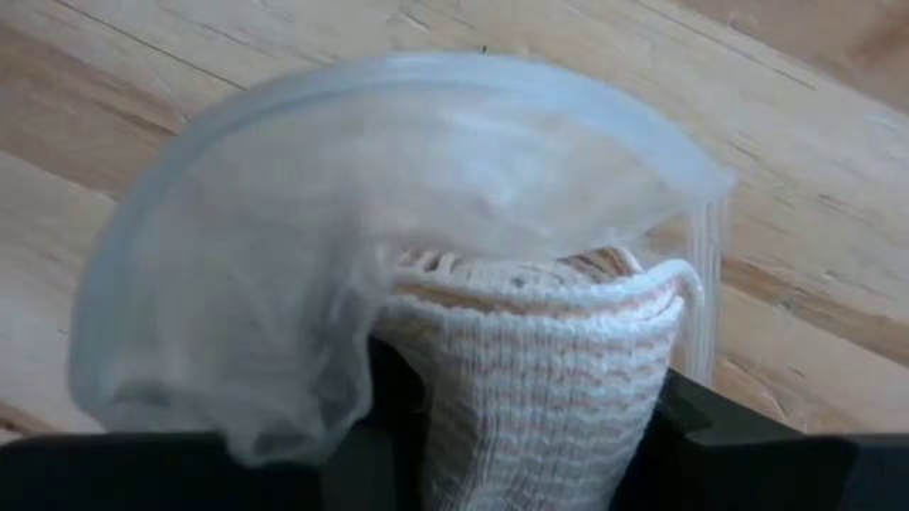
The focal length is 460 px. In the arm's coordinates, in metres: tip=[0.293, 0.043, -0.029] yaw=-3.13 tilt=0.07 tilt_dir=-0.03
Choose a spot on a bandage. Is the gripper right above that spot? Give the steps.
Bandage: pixel (547, 372)
Where the gripper would land: (505, 335)
Gap right in the image ≈ 0.005 m
Gap up in the image ≈ 0.019 m (measured in the arm's xy plane; from this camera angle, the point appears below the landing spot)
Image right, in the arm's axes = (cos(yaw), sin(yaw)) = (cos(-3.13), sin(-3.13)) = (-1.000, -0.012)
Image up, in the arm's axes = (-sin(yaw), cos(yaw)) = (0.012, -1.000)
Move = gap right · image right + gap up · image up = 0.005 · (-1.000, -0.012) + 0.019 · (0.012, -1.000) = (-0.005, -0.019) m
Target = tip + move = (0.293, 0.043) + (-0.005, -0.019) = (0.288, 0.024) m
Length of the move = √((-0.005)² + (-0.019)²) = 0.01965 m
Lined up (within 0.02 m)? 0.01965 < 0.02, so yes
